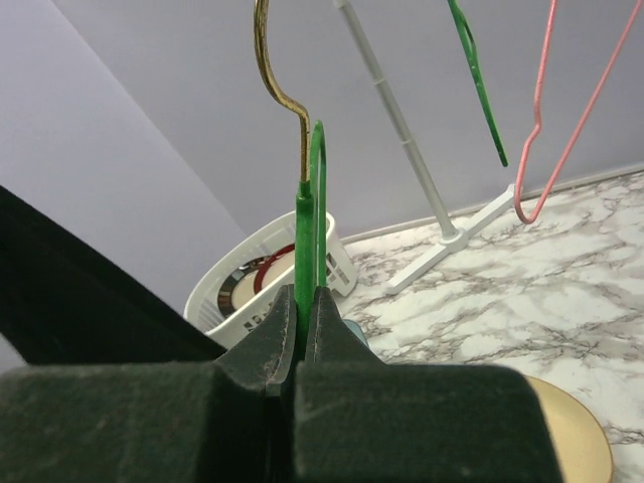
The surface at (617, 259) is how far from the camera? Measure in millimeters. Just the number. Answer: 601
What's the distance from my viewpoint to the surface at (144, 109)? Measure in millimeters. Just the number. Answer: 1093
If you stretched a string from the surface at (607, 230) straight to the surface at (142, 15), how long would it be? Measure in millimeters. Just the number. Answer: 1065
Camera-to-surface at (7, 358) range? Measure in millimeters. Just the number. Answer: 742
